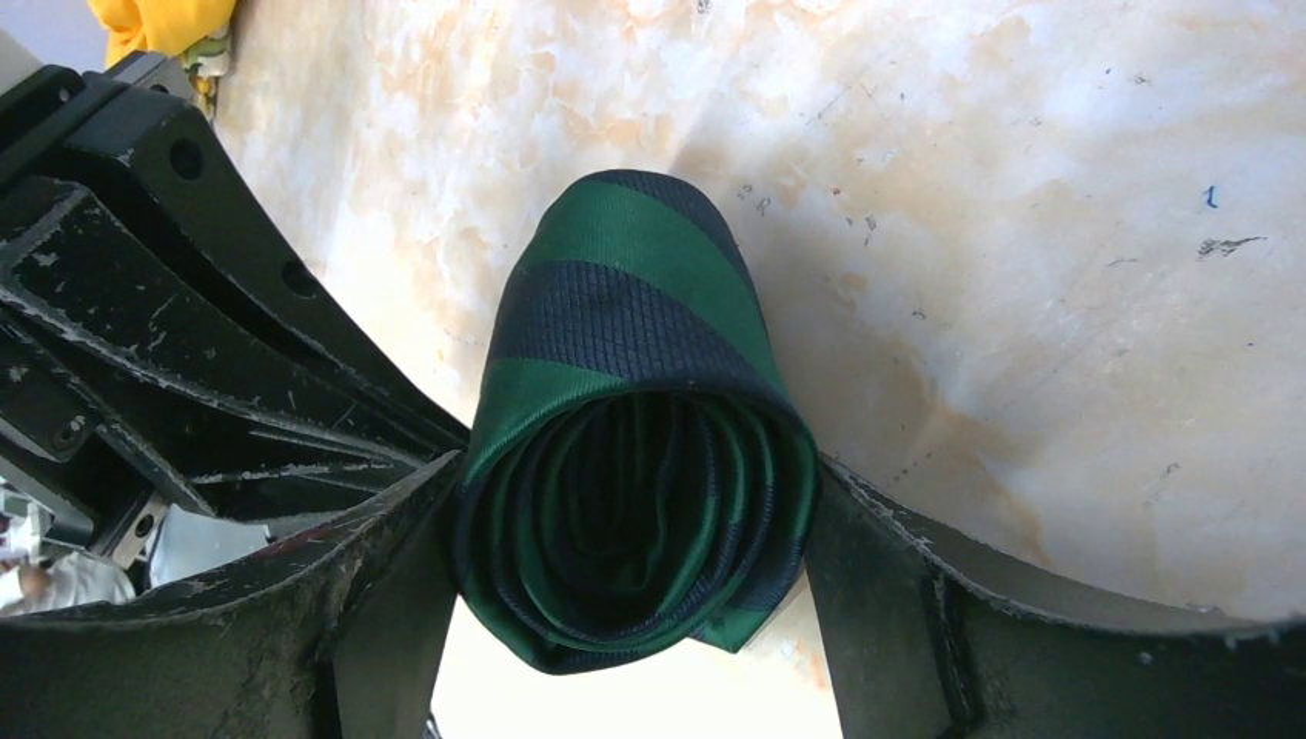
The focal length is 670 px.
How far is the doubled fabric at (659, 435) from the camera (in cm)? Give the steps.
Actual size: about 6.3 cm
Opposite edges: (480, 396), (817, 470)
Apparent size = sqrt((817 - 480)^2 + (470 - 396)^2) = 345 px
Depth = focal length * actual size / apparent size = 670 * 6.3 / 345 = 12.2 cm
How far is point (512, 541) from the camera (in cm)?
12.3
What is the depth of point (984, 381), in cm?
12.4
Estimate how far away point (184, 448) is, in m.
0.155
